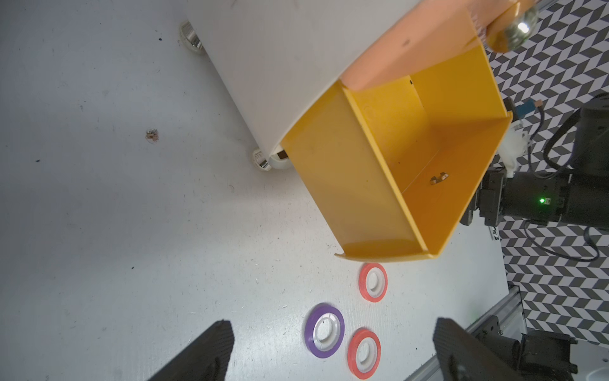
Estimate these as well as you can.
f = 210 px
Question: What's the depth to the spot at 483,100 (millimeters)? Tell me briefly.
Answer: I'd say 231 mm.

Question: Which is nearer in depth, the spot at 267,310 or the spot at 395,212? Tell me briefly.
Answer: The spot at 395,212, it seems.

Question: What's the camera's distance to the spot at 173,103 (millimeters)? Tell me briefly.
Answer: About 205 mm.

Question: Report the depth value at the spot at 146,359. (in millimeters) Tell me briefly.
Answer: Its depth is about 170 mm.

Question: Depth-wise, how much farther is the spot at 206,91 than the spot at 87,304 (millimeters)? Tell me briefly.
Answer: I'd say 68 mm.

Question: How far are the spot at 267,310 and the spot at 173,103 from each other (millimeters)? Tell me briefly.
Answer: I'd say 217 mm.

